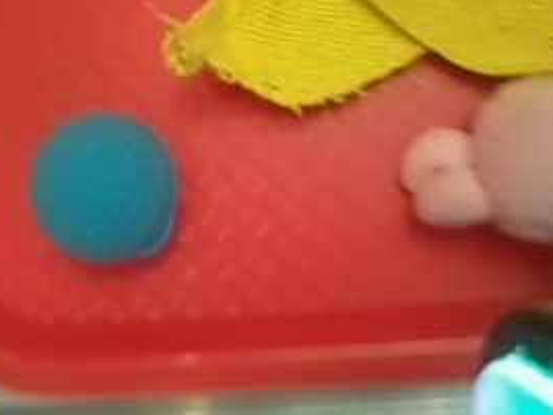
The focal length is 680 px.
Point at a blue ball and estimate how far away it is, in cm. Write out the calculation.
Position in the image: (106, 174)
Opposite edges: (104, 112), (104, 261)
Apparent span = 261 - 112 = 149 px
Real span ~ 3.8 cm
Depth = focal length * real span / apparent span = 680 * 3.8 / 149 = 17.3 cm
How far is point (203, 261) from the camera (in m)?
0.194
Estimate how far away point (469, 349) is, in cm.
17.1
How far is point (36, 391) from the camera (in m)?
0.186
